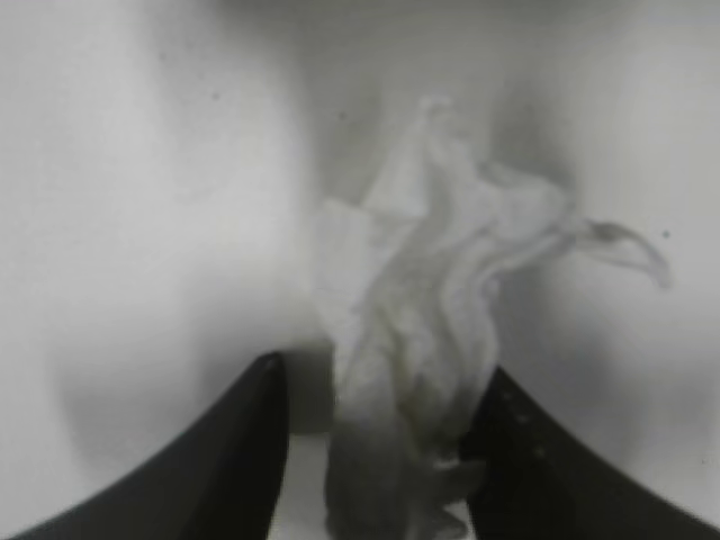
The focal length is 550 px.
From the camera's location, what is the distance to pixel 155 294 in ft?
0.360

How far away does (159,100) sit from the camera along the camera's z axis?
0.098m

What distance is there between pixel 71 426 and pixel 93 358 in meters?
0.018

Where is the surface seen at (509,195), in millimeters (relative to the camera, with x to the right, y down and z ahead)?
(27, -11, 101)

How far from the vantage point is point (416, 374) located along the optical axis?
0.098 metres

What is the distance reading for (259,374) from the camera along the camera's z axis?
0.352 feet

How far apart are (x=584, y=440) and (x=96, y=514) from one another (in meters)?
0.104

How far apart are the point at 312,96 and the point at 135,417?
0.252ft

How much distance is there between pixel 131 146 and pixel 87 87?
0.039 ft

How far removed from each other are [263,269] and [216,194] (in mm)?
17

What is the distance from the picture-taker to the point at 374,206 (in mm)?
100

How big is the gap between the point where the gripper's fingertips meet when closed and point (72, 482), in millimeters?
68

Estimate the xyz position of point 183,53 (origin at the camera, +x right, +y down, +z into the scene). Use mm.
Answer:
(-31, -35, 96)

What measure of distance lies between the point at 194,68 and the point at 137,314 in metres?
0.049

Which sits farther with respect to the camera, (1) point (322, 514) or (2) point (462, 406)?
(1) point (322, 514)

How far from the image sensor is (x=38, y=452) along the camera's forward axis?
0.392 feet

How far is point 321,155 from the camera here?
4.06 inches

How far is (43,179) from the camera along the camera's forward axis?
10.1 cm

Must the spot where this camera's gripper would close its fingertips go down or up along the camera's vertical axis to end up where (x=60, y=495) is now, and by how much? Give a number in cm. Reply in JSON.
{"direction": "down", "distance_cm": 2.1}

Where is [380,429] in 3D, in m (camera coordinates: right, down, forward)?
(0.003, 0.031, 0.097)

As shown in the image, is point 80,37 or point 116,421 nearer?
point 80,37

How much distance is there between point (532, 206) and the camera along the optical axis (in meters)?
0.103

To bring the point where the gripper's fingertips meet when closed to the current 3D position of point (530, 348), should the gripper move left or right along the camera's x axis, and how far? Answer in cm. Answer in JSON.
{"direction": "right", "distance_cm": 3.4}

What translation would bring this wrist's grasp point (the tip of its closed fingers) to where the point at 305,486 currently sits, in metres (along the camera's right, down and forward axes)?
(-0.015, 0.019, 0.004)
